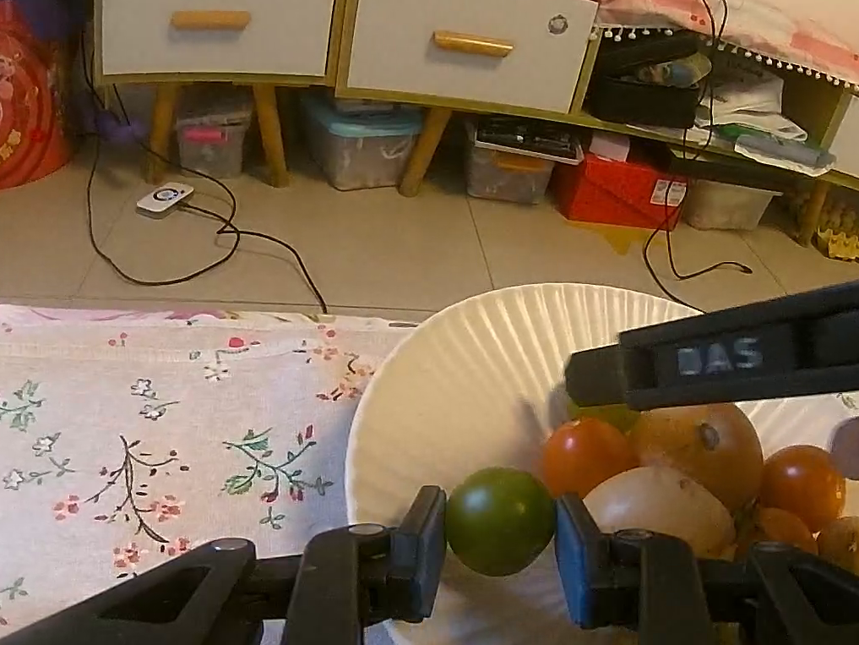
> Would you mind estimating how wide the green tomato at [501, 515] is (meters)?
Approx. 0.026 meters.
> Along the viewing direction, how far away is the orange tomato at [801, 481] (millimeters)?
Approx. 197 millimeters.
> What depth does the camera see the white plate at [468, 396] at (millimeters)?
Approx. 214 millimeters.
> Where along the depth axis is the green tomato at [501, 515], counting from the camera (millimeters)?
Approx. 141 millimeters.
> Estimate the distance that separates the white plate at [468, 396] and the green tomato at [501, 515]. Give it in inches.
Approx. 3.0 inches.
